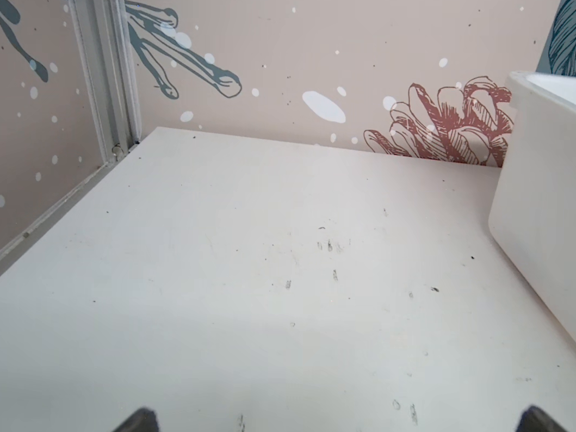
> If you measured straight from the surface at (97, 6) to the surface at (388, 146) with a ruler, what would you get? (in metres)
approximately 0.391 metres
> If you measured straight from the surface at (446, 144) to the surface at (332, 118) with a ruler, what would you get? (in metres)
approximately 0.171 metres
> If you measured straight from the surface at (368, 13) to the surface at (199, 229) with a ruler, what would you get? (in metres)
approximately 0.323 metres
> nearer the camera? the surface at (368, 13) or the surface at (388, 146)
the surface at (368, 13)
> Report the depth difference of the surface at (97, 6) with respect to the surface at (199, 229). (in metres)
approximately 0.109 metres
